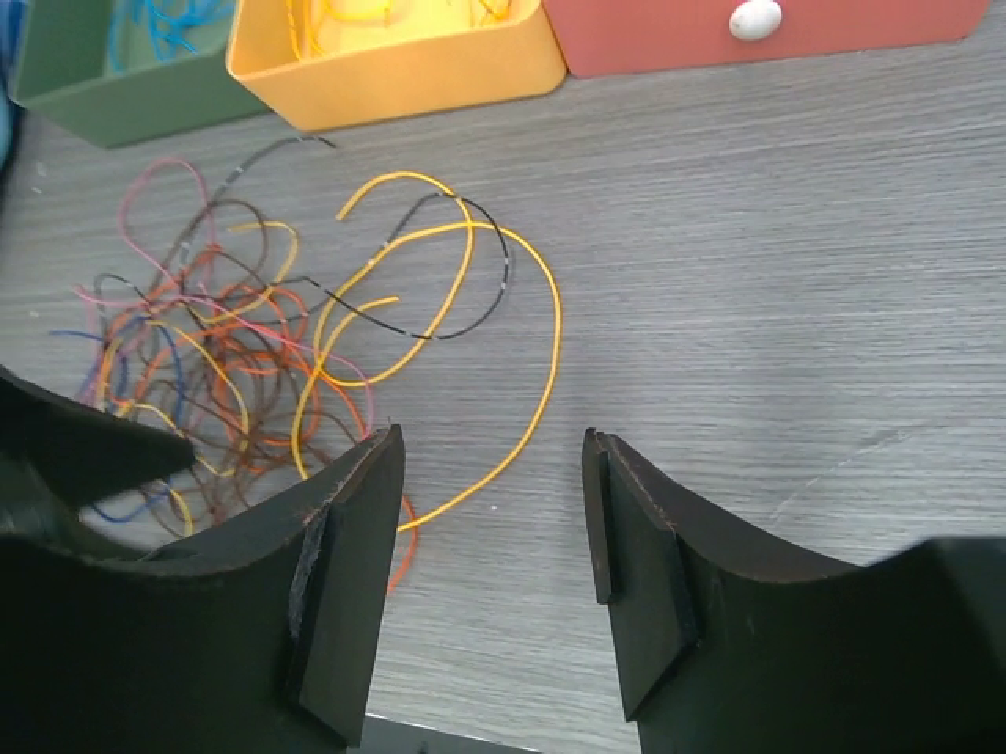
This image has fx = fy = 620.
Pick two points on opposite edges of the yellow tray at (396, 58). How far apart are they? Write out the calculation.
Actual size ≈ 18.6 cm
Edges: (228, 65), (565, 65)
Size in the image = 565 − 228 = 337 px
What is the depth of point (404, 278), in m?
0.343
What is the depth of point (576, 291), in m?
0.310
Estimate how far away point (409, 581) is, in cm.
30.9
